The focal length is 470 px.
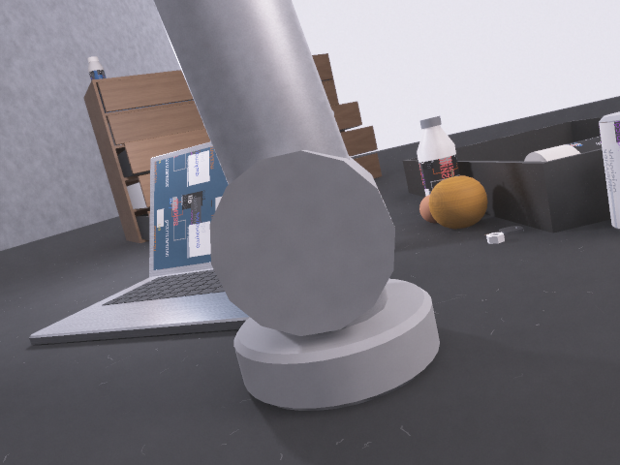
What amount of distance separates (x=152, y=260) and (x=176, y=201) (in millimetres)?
97

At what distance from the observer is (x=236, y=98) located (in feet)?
0.850

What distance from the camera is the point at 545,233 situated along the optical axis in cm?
50.3

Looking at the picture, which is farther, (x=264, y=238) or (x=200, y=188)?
(x=200, y=188)

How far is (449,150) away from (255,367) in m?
0.517

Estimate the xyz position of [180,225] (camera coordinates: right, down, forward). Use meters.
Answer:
(-0.196, -0.011, 0.717)

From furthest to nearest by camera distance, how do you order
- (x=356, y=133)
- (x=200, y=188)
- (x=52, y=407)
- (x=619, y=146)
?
(x=356, y=133)
(x=200, y=188)
(x=619, y=146)
(x=52, y=407)

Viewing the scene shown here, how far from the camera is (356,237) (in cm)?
25.0

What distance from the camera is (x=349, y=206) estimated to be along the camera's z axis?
0.248 metres

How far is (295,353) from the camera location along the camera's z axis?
0.261m

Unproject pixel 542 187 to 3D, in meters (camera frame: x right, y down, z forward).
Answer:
(0.246, -0.048, 0.498)

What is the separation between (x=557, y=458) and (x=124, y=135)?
134.1 centimetres

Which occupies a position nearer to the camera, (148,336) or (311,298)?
(311,298)

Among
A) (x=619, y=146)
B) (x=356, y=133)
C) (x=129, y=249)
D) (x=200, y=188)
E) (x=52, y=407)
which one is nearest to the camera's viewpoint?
(x=52, y=407)

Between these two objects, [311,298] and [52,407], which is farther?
[52,407]

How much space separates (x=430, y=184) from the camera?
2.315 ft

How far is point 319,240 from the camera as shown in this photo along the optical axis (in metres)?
0.253

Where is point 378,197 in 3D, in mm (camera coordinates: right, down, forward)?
(35, -18, 245)

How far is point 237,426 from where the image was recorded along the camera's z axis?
10.51 inches

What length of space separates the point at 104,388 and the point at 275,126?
0.251m

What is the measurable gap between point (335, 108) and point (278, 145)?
134.1cm

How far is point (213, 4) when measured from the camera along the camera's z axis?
25.1 centimetres

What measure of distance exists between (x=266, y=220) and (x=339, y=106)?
1.373 meters
